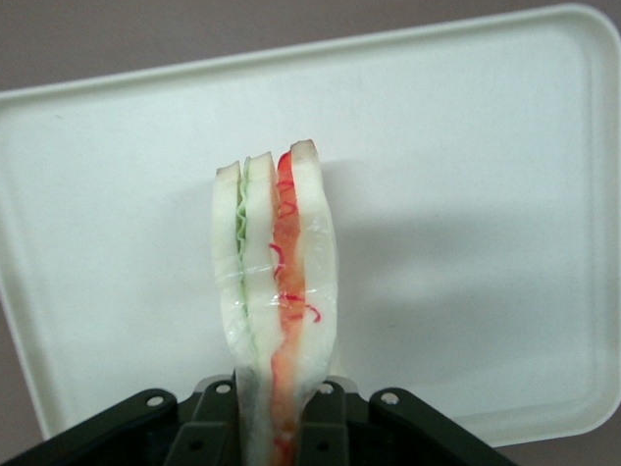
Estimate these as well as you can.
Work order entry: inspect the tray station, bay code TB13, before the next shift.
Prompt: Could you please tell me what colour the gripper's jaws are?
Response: The gripper's jaws are black.

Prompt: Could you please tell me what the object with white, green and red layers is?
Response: It is a sandwich.

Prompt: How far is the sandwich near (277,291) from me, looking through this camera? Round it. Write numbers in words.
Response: Thirteen centimetres.

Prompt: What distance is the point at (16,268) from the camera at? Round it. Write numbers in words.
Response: Twenty-four centimetres.

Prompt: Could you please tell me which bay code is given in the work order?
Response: Bay code TB13.

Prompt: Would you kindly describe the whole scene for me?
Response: A black gripper is holding a sandwich with white bread and red and green layers, which looks wrapped in clear plastic. Behind it is a shallow, pale tray with rounded corners, resting on a brownish-grey surface.

